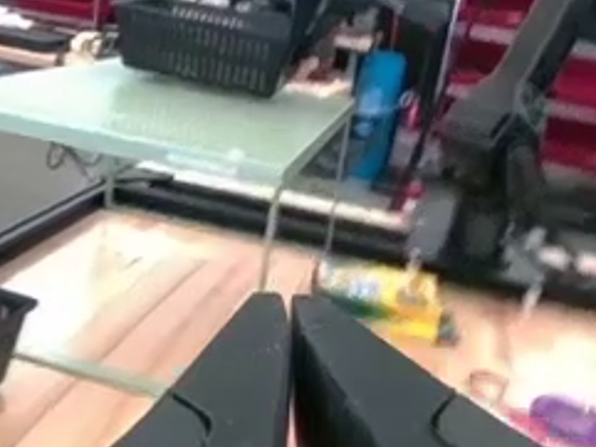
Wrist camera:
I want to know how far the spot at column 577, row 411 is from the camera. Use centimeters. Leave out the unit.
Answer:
56.1
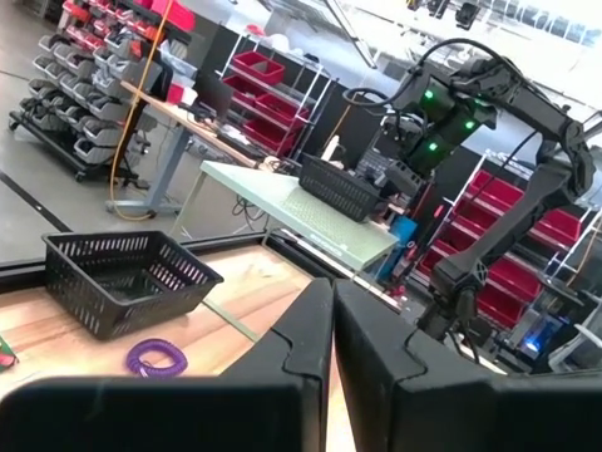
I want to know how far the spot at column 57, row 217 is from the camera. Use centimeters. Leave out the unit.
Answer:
221.3
